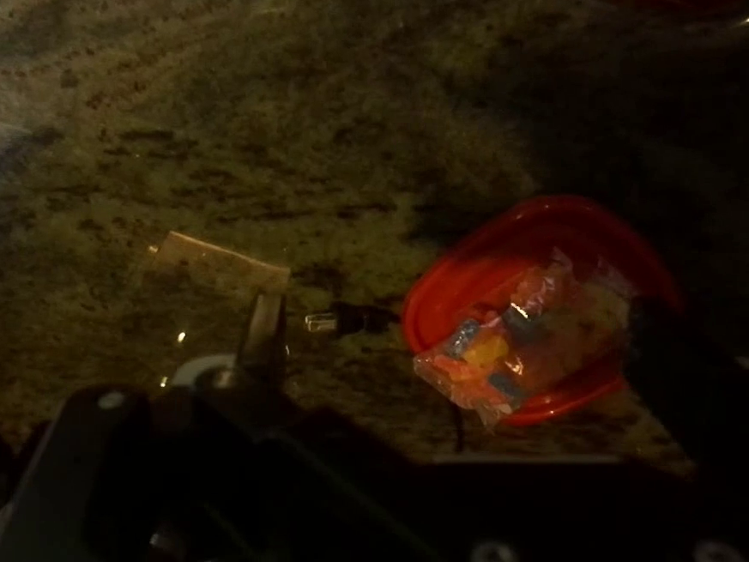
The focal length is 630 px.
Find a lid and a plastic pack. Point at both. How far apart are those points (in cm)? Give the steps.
Lid: pixel (562, 221), depth: about 36.6 cm
Plastic pack: pixel (546, 323), depth: about 38.8 cm
Gap across the image: about 6.1 cm
Depth gap = 38.8 - 36.6 = 2.2 cm
Straight-line distance = sqrt(gap across the image^2 + depth gap^2) = sqrt(6.1^2 + 2.2^2) = 6.5 cm
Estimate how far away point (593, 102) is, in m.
0.343
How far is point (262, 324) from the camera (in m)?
0.139
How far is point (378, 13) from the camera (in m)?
0.324
